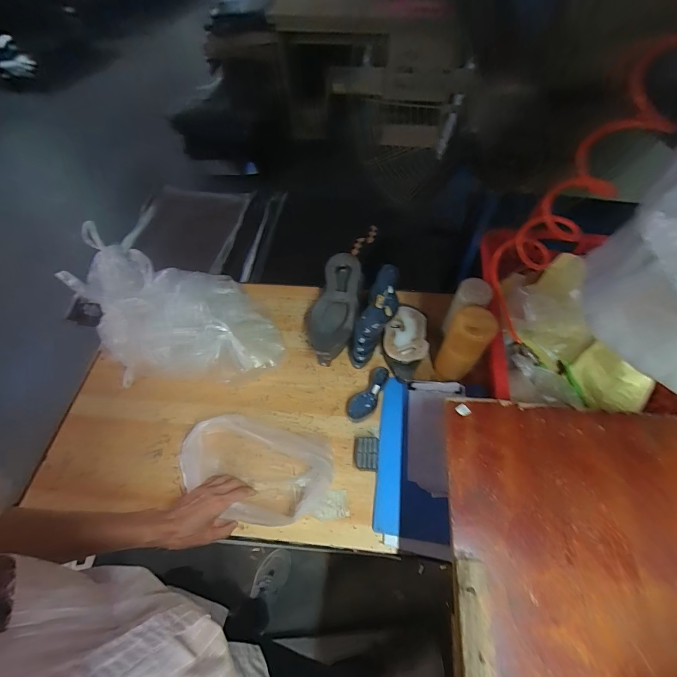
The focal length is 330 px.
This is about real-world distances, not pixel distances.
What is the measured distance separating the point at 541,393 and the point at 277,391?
1.835 feet

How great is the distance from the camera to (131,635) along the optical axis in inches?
10.68

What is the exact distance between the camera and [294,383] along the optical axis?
79.1 centimetres

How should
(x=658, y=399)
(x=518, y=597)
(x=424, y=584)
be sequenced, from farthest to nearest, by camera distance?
(x=424, y=584)
(x=658, y=399)
(x=518, y=597)

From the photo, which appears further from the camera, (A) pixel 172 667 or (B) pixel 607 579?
(B) pixel 607 579

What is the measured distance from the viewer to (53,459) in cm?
70.5

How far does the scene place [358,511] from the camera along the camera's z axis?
0.641 m

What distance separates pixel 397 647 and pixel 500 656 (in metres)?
0.885

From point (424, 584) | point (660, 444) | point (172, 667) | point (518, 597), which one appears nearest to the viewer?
point (172, 667)

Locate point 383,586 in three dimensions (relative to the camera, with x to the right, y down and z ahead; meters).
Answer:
(0.164, 0.903, 1.213)

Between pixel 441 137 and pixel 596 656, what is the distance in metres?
2.329

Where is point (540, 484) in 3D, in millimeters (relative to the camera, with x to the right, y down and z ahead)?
(279, 202, 461)

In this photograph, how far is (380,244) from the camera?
1704mm

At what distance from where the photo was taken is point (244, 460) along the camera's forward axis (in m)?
0.698

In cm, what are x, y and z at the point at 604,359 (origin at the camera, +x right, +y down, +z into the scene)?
(54.6, 4.3, 68.5)

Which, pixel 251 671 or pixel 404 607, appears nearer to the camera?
pixel 251 671

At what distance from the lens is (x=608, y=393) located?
2.202 ft

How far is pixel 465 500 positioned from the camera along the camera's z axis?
452mm

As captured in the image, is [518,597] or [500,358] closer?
[518,597]

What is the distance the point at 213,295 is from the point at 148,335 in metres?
0.179

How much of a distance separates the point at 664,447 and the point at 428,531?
15.15 inches

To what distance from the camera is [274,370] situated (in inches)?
31.92

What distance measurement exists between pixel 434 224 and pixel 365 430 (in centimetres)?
122.4
